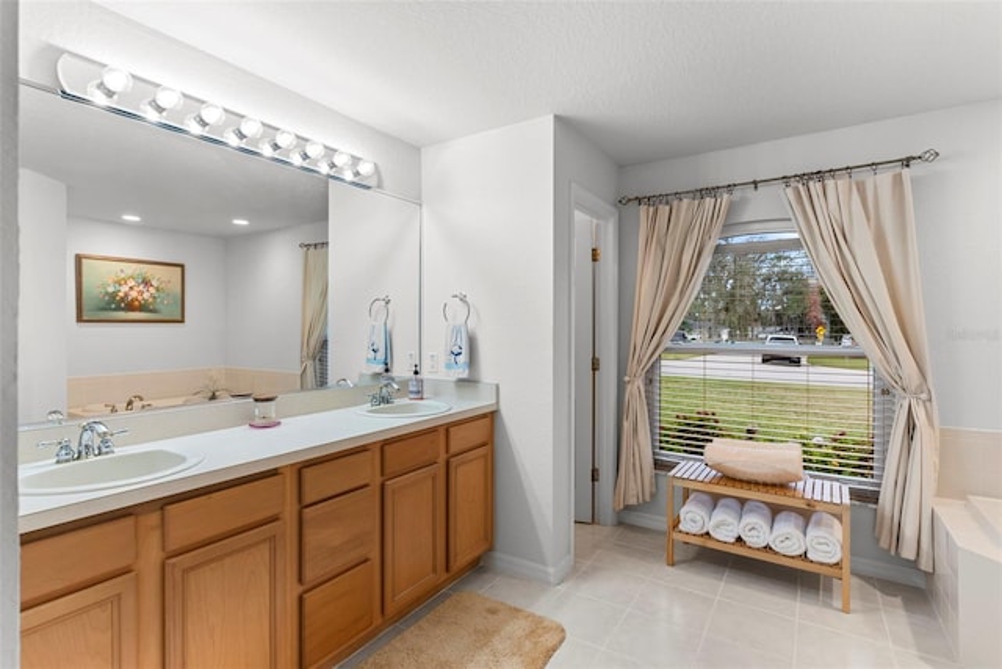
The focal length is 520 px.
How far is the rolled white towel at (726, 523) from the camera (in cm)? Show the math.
Endpoints: (725, 497), (725, 543)
Physical size ≈ 24.0 cm
Size in the image = 543 − 497 = 46 px
Distance from the camera = focal length × physical size / size in the image = 520 × 24.0 / 46 = 271.3 cm
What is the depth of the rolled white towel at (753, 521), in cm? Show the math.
Endpoints: (755, 501), (755, 548)
Physical size ≈ 24.3 cm
Size in the image = 548 − 501 = 47 px
Distance from the camera = focal length × physical size / size in the image = 520 × 24.3 / 47 = 268.9 cm
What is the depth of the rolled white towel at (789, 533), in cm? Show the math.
Endpoints: (787, 510), (787, 556)
Physical size ≈ 22.7 cm
Size in the image = 556 − 510 = 46 px
Distance from the camera = focal length × physical size / size in the image = 520 × 22.7 / 46 = 256.6 cm
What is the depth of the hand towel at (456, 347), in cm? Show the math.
Endpoints: (457, 323), (457, 378)
Physical size ≈ 30.8 cm
Size in the image = 378 − 323 = 55 px
Distance from the camera = focal length × physical size / size in the image = 520 × 30.8 / 55 = 291.2 cm
